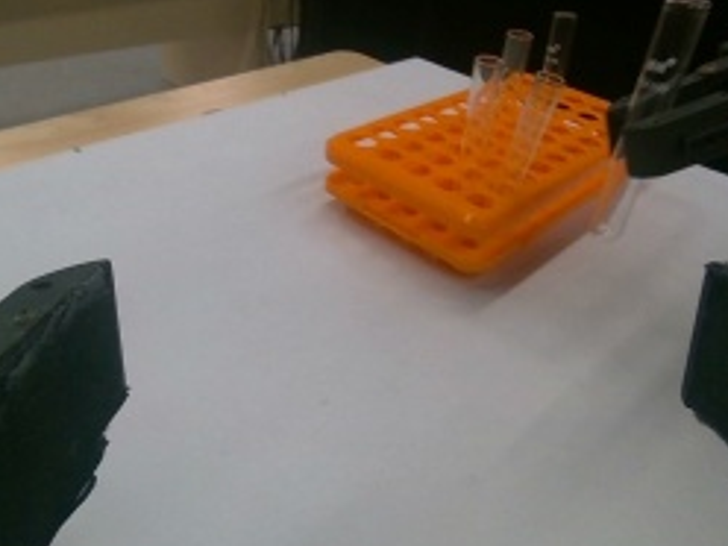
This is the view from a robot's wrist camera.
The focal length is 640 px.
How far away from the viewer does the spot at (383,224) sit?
roughly 39.1 centimetres
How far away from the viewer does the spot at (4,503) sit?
roughly 6.6 centimetres
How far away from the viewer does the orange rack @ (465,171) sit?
roughly 38.6 centimetres
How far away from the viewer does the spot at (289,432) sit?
roughly 27.1 centimetres
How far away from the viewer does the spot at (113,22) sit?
roughly 158.4 centimetres
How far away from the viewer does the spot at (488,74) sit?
roughly 34.3 centimetres
